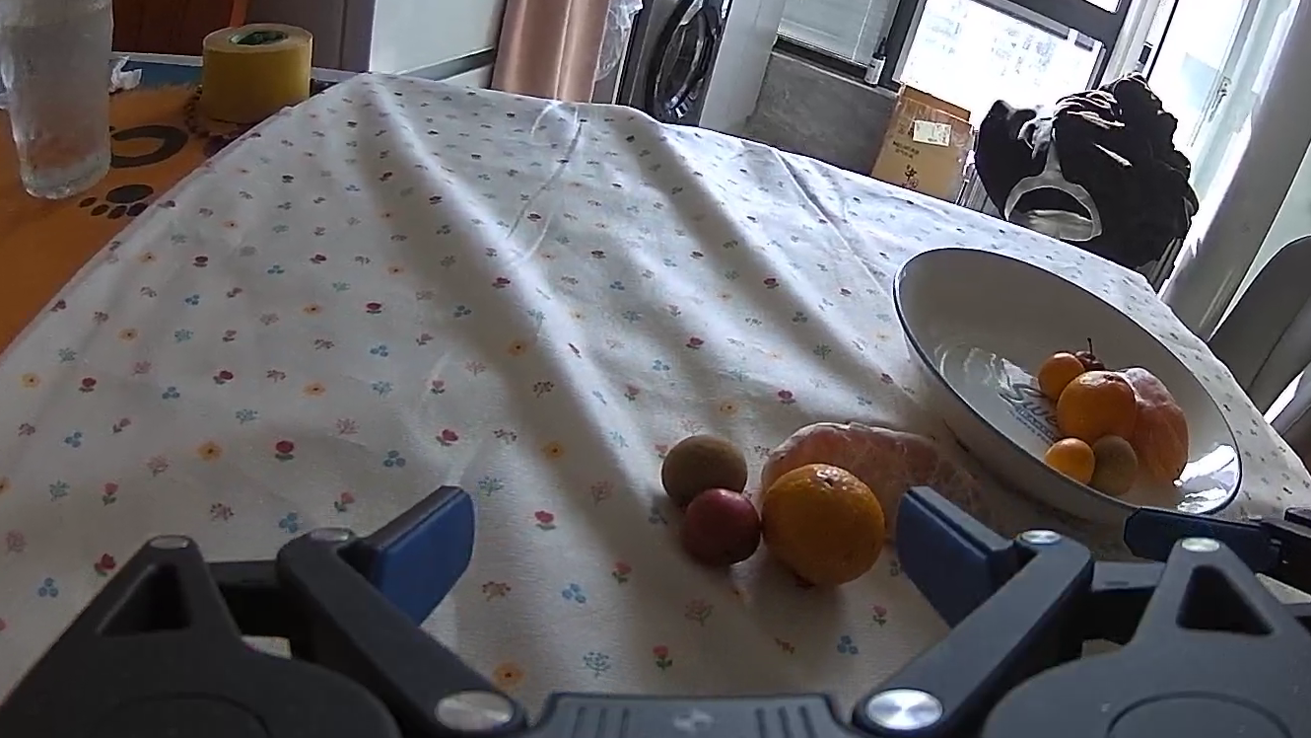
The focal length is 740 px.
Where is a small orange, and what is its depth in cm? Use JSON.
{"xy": [1099, 401], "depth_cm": 30.7}
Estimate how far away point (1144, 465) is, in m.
0.305
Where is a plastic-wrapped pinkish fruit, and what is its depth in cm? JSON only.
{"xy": [896, 463], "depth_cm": 26.2}
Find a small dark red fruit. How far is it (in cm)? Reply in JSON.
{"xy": [722, 529], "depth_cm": 21.6}
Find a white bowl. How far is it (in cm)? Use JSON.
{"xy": [979, 316], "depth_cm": 38.5}
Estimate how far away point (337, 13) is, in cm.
86.3
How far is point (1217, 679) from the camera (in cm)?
5.3
